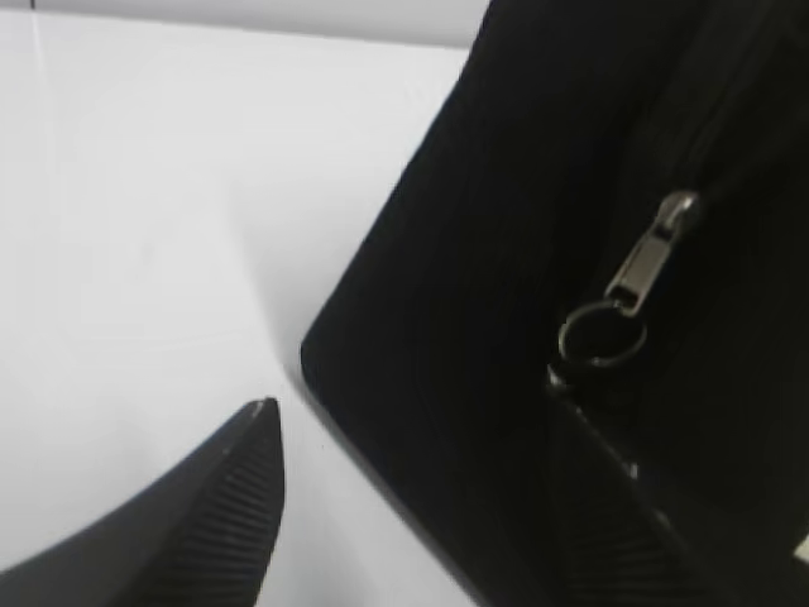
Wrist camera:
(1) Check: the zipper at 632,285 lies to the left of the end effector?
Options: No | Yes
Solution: No
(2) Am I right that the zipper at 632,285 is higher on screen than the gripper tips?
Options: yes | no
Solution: yes
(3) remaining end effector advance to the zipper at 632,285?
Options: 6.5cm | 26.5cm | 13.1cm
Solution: 6.5cm
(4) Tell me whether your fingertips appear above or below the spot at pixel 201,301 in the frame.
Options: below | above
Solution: below
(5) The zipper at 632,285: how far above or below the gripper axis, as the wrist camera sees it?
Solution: up: 1.2cm
